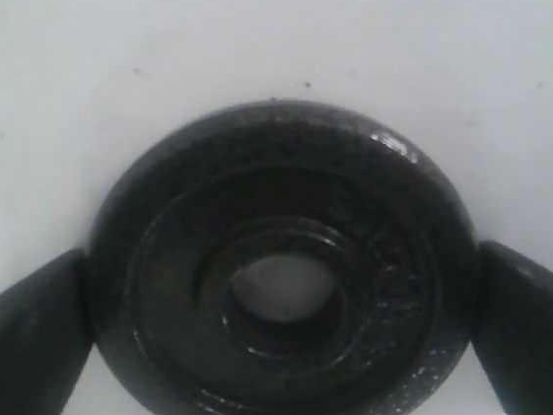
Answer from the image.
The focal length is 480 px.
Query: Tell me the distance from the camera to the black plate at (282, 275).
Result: About 10.9 cm from the camera.
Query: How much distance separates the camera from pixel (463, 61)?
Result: I'd say 9.9 cm.
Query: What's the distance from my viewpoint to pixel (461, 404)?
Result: Somewhere near 13.2 cm.
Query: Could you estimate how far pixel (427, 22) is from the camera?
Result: Approximately 9.7 cm.
